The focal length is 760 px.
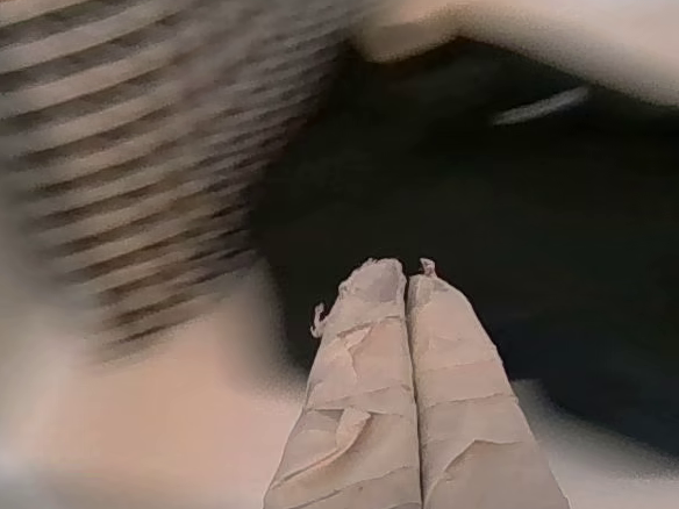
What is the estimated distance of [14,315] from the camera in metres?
0.365

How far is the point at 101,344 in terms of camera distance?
41.1cm

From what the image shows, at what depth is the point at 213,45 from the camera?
1.117 ft

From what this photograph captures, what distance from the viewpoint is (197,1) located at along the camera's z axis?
0.324 m

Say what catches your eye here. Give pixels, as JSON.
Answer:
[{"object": "black bag", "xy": [604, 277]}]

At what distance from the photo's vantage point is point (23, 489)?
382mm
